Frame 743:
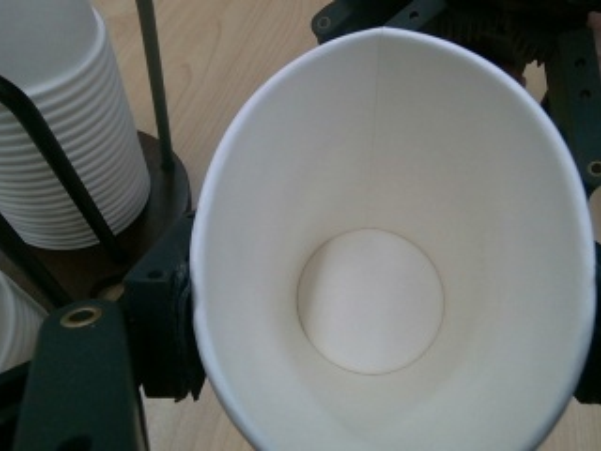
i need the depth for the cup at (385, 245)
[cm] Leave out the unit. 13.4
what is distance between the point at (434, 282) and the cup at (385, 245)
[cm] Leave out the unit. 2.0
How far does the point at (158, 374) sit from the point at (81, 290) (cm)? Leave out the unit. 15.5
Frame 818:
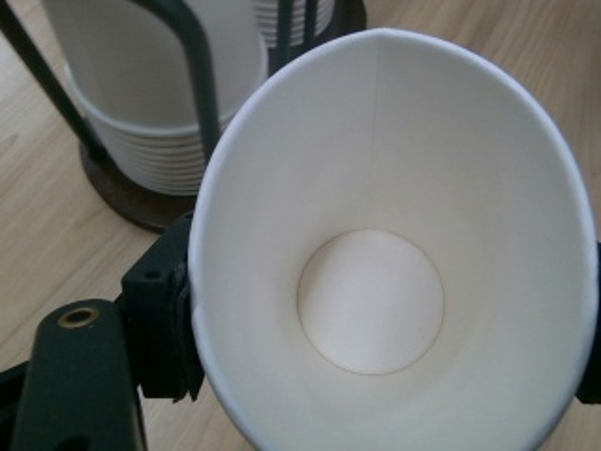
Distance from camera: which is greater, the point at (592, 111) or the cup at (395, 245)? point at (592, 111)
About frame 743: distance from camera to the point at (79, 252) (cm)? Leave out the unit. 21.4
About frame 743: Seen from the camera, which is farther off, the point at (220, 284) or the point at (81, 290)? point at (81, 290)
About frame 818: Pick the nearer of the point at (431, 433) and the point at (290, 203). point at (431, 433)
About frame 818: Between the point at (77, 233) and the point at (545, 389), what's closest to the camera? point at (545, 389)
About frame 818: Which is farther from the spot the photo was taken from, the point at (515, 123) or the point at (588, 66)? point at (588, 66)
